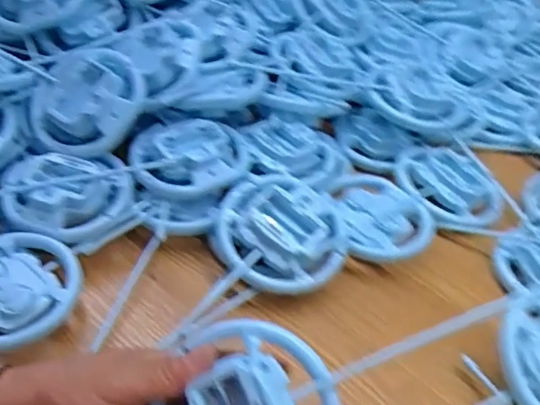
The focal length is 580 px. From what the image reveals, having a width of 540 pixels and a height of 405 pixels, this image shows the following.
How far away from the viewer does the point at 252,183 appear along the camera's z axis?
505 millimetres

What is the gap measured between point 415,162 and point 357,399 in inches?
10.55

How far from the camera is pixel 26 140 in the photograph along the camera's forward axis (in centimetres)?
54.6

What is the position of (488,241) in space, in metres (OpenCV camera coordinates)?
(0.196, 0.035, 0.537)

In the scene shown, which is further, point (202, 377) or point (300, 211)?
point (300, 211)

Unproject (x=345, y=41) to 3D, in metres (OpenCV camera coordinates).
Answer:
(0.089, -0.189, 0.694)

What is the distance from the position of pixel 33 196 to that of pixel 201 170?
0.464ft

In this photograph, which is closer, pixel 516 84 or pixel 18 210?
pixel 18 210

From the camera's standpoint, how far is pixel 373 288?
0.50 meters

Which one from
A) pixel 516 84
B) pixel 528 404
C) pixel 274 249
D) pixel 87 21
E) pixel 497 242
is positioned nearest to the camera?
pixel 528 404

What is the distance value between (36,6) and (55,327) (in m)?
0.35

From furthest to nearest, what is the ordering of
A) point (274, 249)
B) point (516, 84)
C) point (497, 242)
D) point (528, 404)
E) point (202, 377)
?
point (516, 84), point (497, 242), point (274, 249), point (528, 404), point (202, 377)

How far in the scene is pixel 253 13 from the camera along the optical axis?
0.69 metres

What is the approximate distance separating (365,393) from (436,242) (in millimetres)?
180

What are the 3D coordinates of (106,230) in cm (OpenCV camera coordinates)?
(-13.4, 2.3, 47.3)

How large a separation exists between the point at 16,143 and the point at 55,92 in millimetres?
72

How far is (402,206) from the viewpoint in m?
0.54

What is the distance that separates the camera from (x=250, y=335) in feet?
1.06

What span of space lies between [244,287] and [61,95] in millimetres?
242

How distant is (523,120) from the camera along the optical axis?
0.67 metres

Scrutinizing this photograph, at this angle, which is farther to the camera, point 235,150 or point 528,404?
point 235,150

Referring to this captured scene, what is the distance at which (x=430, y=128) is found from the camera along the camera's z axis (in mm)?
594

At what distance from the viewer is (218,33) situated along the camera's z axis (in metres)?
0.61
